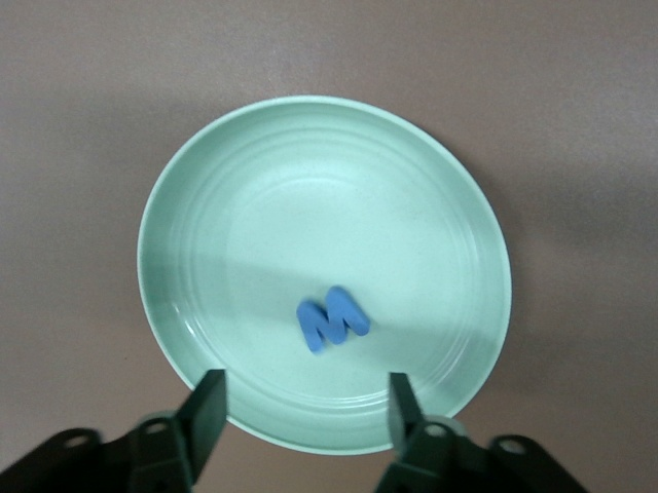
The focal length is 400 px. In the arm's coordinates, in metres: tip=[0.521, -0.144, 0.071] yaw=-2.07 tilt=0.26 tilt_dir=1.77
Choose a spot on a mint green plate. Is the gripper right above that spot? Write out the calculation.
Mint green plate: pixel (324, 271)
Where the gripper would land: (336, 332)
Offset right in the picture ≈ -0.008 m
Offset up in the picture ≈ 0.033 m
Picture right, in the arm's axes = (cos(yaw), sin(yaw)) = (cos(-2.07), sin(-2.07)) = (-0.479, -0.878)
Picture up, in the arm's axes = (-sin(yaw), cos(yaw)) = (0.878, -0.479)
Move = offset right × picture right + offset up × picture up = -0.008 × (-0.479, -0.878) + 0.033 × (0.878, -0.479) = (0.033, -0.009) m
Goal = tip + move = (0.521, -0.144) + (0.033, -0.009) = (0.554, -0.153) m
Length of the move = √(0.033² + (-0.009)²) = 0.034 m
Lined up (within 0.02 m)? 0.034 ≥ 0.02, so no
